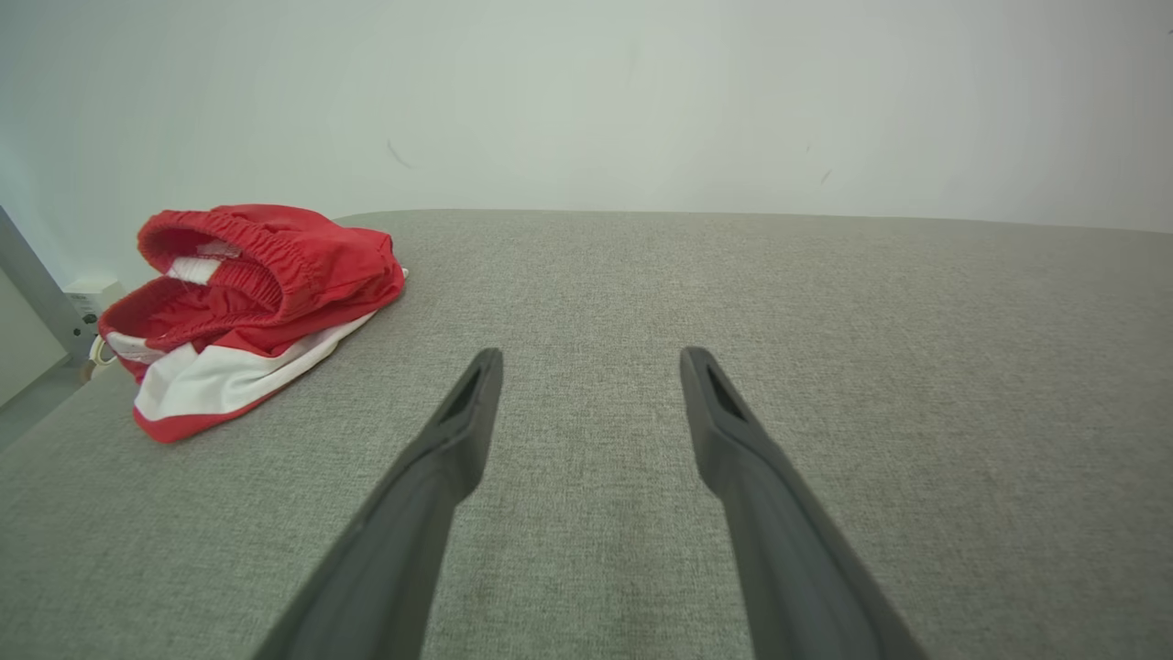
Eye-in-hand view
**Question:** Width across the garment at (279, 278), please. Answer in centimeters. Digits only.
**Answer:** 9

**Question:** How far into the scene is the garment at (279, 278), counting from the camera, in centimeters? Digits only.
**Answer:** 20

